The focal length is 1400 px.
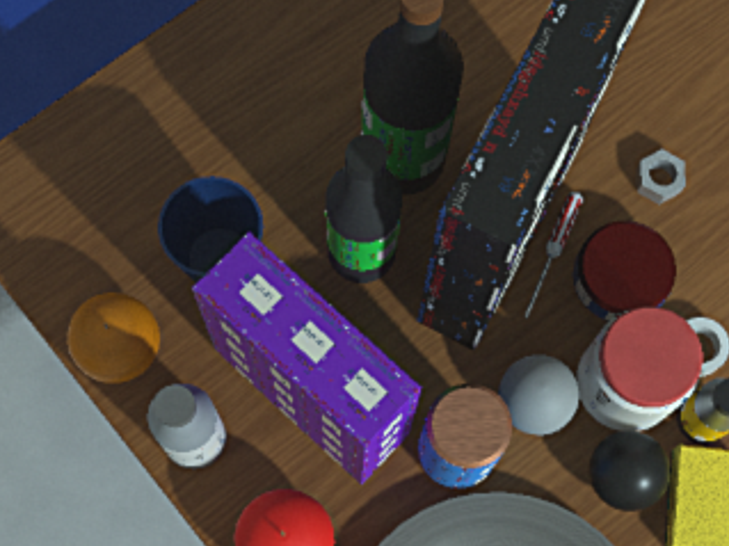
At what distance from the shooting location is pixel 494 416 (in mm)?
1062

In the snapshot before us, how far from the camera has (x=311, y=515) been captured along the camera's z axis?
109.5cm

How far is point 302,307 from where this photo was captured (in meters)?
1.01

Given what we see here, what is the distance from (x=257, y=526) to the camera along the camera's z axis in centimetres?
108.8

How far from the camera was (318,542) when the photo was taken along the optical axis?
3.577 feet

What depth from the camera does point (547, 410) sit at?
112.6 centimetres

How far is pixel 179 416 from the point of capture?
1031 mm

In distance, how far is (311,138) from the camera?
4.117 feet
